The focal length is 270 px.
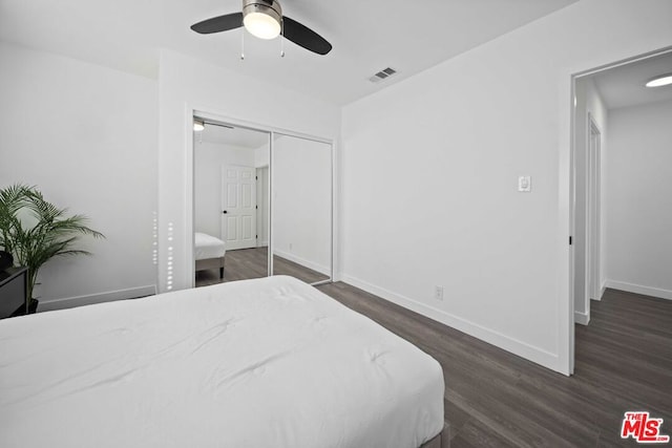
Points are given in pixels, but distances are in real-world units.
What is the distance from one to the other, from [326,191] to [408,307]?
1942 millimetres

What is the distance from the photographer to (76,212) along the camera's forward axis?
9.48ft

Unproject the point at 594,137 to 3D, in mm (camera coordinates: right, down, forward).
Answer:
(3096, -1030, 3248)

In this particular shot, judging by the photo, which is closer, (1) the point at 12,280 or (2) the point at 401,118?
(1) the point at 12,280

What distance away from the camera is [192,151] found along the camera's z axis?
274 cm

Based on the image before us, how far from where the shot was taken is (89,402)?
80cm

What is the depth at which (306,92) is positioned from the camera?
3.53 metres

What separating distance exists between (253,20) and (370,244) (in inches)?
105

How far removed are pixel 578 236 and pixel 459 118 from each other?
176 cm

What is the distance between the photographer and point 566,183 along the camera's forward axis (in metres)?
1.93

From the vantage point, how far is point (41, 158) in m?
2.71

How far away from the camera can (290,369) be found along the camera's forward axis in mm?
968

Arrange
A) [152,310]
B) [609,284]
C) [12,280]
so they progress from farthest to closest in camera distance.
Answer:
[609,284] → [12,280] → [152,310]

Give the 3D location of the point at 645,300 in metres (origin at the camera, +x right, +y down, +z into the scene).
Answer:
(3.78, 0.94, 3.32)

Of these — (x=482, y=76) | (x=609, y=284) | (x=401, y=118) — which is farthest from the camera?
(x=609, y=284)

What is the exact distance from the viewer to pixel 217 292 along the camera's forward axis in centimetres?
175

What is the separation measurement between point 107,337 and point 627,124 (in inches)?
227

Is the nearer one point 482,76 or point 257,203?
point 482,76

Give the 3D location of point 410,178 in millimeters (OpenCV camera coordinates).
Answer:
(833, -508, 3055)

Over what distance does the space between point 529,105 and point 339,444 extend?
8.37ft

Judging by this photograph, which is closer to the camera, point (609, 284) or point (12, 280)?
point (12, 280)

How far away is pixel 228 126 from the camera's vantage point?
3.03 meters

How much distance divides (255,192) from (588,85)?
3.81 m
